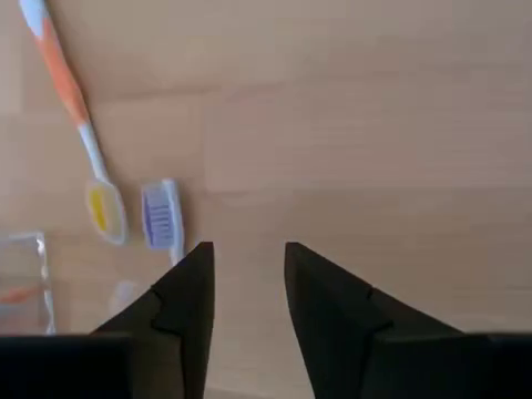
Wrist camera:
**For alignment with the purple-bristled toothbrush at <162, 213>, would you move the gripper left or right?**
left

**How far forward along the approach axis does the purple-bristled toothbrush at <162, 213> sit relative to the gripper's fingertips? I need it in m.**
0.065

